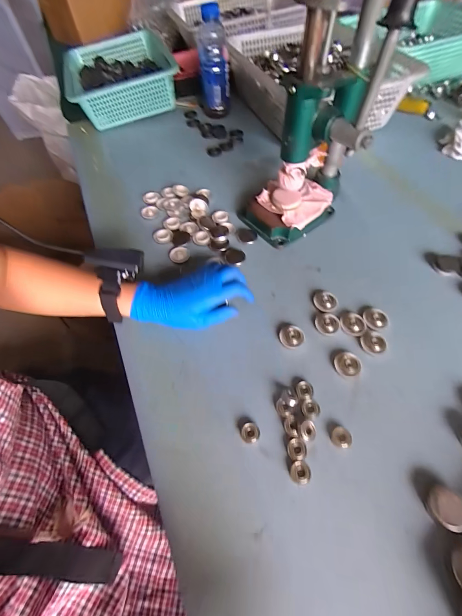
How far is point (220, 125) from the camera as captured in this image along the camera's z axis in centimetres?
73.3

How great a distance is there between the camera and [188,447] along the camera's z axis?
320 millimetres

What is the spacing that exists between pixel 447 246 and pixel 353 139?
0.850ft

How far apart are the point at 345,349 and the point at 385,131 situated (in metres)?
0.58

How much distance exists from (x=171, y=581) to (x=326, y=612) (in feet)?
0.80

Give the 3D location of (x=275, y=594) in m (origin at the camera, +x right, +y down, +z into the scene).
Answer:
(0.040, 0.257, 0.260)

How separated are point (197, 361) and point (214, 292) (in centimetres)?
9.4

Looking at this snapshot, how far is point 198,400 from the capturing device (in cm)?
35.1

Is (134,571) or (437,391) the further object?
(134,571)

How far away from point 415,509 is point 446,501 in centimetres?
2.9

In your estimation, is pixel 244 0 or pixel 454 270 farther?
pixel 244 0

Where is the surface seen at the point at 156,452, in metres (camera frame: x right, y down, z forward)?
(-0.082, 0.159, 0.314)

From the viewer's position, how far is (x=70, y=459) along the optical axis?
37.4 cm

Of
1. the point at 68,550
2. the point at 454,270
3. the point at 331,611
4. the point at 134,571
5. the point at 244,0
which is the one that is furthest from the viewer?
the point at 244,0

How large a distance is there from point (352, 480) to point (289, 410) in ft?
0.30

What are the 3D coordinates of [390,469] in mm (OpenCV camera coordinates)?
(171, 172, 306)

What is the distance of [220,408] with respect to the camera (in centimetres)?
34.5

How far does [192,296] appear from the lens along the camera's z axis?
37.9cm

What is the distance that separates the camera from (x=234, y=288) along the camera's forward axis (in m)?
0.39

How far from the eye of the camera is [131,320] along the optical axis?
1.304ft

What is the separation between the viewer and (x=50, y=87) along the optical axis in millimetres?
1390

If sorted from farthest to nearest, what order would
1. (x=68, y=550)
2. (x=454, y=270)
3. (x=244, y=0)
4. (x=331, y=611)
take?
(x=244, y=0), (x=454, y=270), (x=68, y=550), (x=331, y=611)
